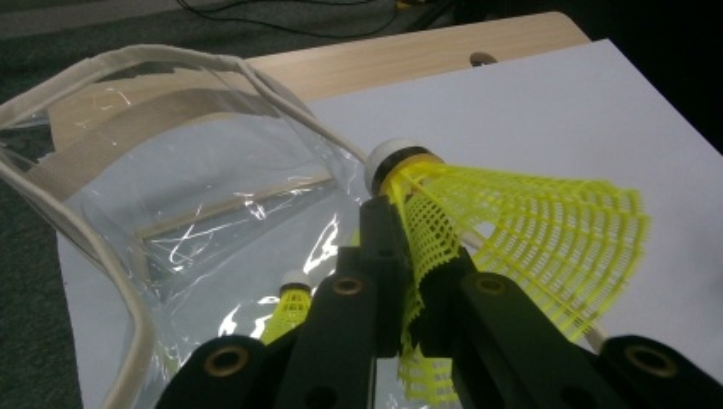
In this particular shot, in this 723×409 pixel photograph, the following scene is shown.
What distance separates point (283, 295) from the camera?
29.5cm

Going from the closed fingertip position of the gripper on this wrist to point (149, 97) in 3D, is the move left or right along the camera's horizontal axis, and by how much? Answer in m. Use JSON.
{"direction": "left", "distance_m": 0.158}

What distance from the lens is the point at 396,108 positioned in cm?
45.1

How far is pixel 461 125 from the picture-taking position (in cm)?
46.2

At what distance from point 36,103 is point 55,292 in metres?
0.951

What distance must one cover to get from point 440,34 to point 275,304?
473 mm

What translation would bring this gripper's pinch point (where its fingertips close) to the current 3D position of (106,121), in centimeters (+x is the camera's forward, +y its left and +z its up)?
(13.2, 18.0, 6.3)

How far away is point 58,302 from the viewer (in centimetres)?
90.5

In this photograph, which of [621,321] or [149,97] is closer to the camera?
[149,97]

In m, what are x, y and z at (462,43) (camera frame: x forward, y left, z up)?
(0.571, -0.156, 0.250)

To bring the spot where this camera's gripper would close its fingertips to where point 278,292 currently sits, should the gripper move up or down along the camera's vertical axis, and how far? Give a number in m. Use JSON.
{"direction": "down", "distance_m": 0.068}

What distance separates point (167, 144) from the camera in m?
0.367

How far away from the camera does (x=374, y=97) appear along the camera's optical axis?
0.451 metres

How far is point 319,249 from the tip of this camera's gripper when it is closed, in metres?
0.242

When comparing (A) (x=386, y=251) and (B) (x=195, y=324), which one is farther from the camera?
(B) (x=195, y=324)

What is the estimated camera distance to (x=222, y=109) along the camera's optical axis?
263 millimetres

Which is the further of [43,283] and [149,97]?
[43,283]

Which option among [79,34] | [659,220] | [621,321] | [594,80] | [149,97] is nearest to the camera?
[149,97]

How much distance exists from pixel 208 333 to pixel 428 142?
304 mm

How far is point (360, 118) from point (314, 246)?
169 mm

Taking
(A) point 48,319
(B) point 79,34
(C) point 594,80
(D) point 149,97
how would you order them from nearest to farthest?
(D) point 149,97 < (C) point 594,80 < (A) point 48,319 < (B) point 79,34

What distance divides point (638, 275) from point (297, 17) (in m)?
1.491

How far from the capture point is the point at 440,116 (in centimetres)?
46.0

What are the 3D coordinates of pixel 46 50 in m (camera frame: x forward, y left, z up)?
(1.191, 1.023, 0.501)

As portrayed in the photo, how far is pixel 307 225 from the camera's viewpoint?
35.6 centimetres

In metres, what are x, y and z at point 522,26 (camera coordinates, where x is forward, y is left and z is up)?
(0.627, -0.274, 0.305)

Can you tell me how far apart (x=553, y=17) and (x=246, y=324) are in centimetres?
71.4
